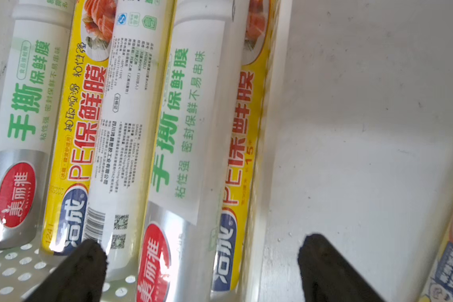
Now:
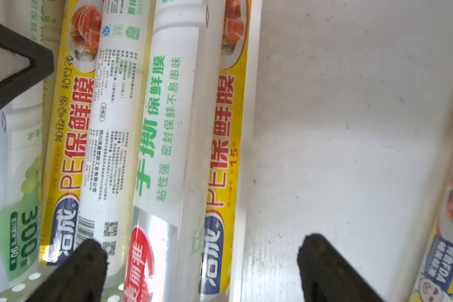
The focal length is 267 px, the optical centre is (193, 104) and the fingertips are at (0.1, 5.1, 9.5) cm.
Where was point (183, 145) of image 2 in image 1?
[204, 142]
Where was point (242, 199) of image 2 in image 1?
[258, 199]
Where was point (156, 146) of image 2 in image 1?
[176, 142]
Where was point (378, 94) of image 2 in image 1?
[396, 98]
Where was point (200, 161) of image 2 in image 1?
[220, 159]
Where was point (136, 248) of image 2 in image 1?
[151, 244]
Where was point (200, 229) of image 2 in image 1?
[216, 227]
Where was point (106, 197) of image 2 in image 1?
[117, 189]
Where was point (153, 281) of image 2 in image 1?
[169, 277]
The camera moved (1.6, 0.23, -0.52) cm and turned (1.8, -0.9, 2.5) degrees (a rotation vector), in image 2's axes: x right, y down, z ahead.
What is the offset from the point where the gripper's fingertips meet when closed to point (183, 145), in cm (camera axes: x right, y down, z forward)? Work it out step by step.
Same point in image 1: (204, 142)
Lens distortion: small
Without the rotation = (204, 142) rotated by (-1.8, 0.9, -2.5) degrees = (210, 150)
Disparity in x = 210 - 183 = 27 px
Pixels from centre = 210 - 193 = 17 px
Depth = (focal length * move right - pixels from centre * move ahead) / disparity = (267 * 1.6 - 17 * (-0.52)) / 27 = (427.2 - (-8.84)) / 27 = 436.04 / 27 = 16.1 cm
Right of the camera ~ -0.6 cm
Down from the camera ~ 2.3 cm
From the fingertips = (right, down, depth) - fingertips = (-0.6, 2.3, 16.1) - (0.1, 5.1, 9.5) = (-0.7, -2.8, 6.6) cm
Is that point where the fingertips would close? no
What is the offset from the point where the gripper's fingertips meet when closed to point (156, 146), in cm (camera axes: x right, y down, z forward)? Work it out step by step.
Same point in image 1: (176, 142)
Lens distortion: small
Without the rotation = (176, 142) rotated by (-1.8, 0.9, -2.5) degrees = (182, 151)
Disparity in x = 182 - 156 = 26 px
Pixels from centre = 182 - 193 = -11 px
Depth = (focal length * move right - pixels from centre * move ahead) / disparity = (267 * 1.6 - (-11) * (-0.52)) / 26 = (427.2 - 5.72) / 26 = 421.48 / 26 = 16.2 cm
Right of the camera ~ -2.2 cm
Down from the camera ~ 2.4 cm
From the fingertips = (right, down, depth) - fingertips = (-2.2, 2.4, 16.2) - (0.1, 5.1, 9.5) = (-2.3, -2.7, 6.7) cm
Is that point where the fingertips would close? no
